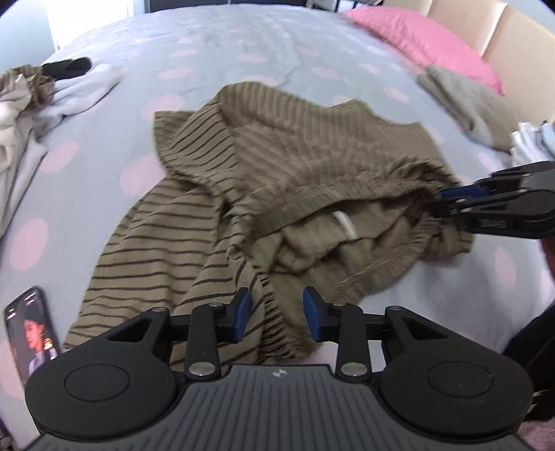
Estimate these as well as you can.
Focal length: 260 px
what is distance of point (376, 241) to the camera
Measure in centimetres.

24.7 cm from the camera.

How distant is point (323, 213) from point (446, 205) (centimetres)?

About 12.9 cm.

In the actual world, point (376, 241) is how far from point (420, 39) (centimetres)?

Around 99.2 cm.

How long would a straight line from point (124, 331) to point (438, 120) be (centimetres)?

Around 68.2 cm, point to point.

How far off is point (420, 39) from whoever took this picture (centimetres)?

I'd estimate 68.5 cm.

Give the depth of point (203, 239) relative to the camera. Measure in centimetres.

Around 22.4 cm.

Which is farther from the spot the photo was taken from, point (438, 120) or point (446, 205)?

Point (438, 120) is the more distant one.

